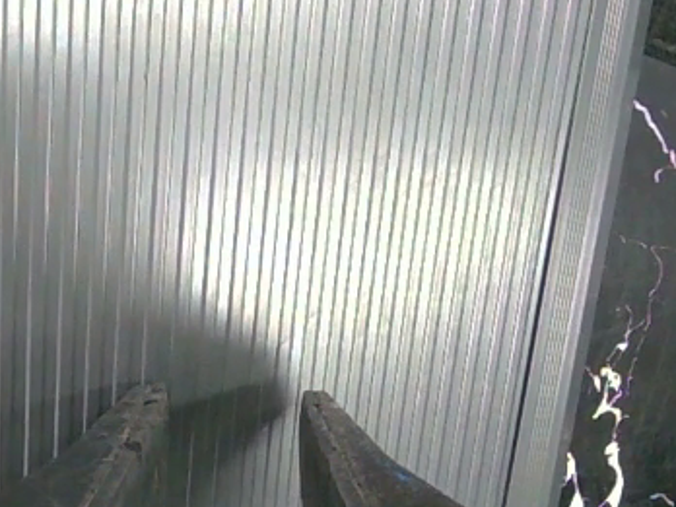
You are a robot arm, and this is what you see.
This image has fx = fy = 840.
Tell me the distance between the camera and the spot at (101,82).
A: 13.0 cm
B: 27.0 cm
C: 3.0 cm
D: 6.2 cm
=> A
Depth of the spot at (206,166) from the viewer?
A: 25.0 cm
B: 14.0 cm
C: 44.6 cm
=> B
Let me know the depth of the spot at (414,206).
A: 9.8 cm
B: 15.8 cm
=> B
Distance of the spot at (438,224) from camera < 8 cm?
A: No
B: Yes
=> A
